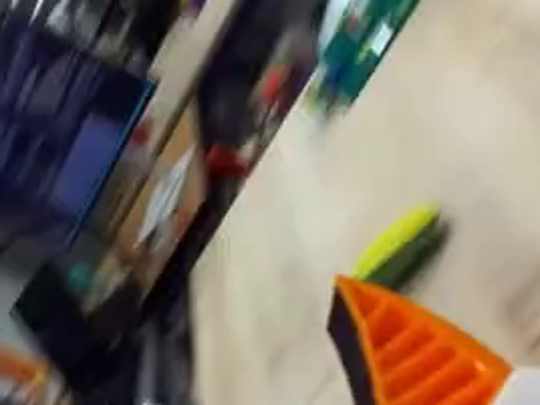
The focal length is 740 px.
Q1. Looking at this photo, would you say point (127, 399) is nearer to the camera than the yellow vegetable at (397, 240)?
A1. No.

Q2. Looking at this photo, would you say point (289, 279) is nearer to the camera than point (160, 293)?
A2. Yes.

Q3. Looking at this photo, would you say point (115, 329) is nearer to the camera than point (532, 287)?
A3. No.

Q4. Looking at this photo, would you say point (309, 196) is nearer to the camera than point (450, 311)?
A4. No.

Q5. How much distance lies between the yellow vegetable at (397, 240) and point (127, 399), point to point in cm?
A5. Straight line: 68.6 cm.

